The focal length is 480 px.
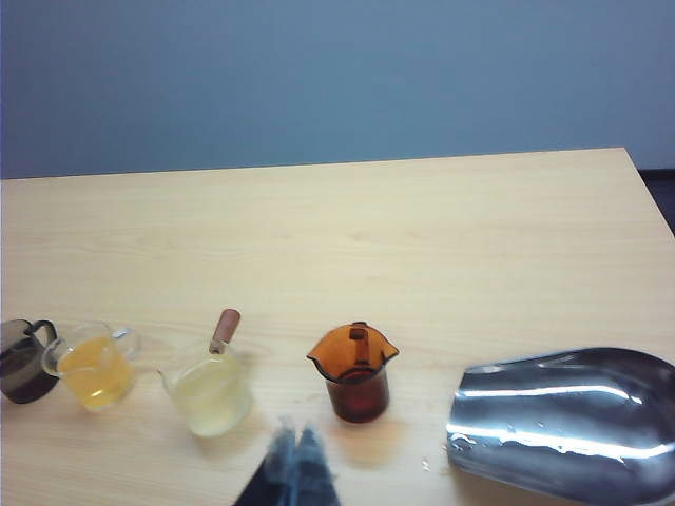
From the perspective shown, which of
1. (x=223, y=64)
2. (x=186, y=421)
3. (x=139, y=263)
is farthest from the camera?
(x=223, y=64)

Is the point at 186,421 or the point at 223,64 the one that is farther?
the point at 223,64

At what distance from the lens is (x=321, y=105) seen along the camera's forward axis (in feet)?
5.52

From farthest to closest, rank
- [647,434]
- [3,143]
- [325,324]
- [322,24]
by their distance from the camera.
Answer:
[3,143] > [322,24] > [325,324] > [647,434]

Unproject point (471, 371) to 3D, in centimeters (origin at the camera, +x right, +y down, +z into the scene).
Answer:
(10.3, 9.7, 38.7)

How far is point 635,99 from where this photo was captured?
1634mm

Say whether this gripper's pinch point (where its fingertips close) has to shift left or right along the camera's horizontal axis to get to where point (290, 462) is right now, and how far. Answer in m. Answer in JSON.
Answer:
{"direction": "left", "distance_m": 0.032}

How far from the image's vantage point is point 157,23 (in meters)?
1.60

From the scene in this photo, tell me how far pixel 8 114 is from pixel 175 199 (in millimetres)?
1657

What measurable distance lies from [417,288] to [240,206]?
0.31 metres

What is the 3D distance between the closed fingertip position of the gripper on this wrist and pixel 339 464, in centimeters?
30.1

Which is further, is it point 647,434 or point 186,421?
point 186,421

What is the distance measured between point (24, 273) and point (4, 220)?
0.19 m

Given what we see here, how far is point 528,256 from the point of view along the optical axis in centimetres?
51.8

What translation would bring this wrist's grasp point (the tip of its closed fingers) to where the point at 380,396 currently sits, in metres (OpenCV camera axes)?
(0.038, 0.078, 0.283)

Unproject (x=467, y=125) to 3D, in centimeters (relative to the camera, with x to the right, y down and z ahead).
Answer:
(44.2, -44.7, 171.2)

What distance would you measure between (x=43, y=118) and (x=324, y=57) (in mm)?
1161

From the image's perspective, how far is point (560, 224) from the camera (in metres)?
0.55

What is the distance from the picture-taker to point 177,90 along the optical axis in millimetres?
1725

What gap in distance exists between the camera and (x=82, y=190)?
81.0cm

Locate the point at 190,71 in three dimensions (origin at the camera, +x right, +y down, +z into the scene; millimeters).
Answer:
(-533, -628, 1678)

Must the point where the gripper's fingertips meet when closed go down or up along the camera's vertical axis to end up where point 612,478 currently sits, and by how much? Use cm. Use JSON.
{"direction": "down", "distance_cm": 10.8}

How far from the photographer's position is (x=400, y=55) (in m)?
1.56

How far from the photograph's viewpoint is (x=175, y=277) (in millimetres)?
583

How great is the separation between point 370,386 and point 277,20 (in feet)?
4.76

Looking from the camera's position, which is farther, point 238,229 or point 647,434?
point 238,229

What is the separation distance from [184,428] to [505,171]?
50.7 centimetres
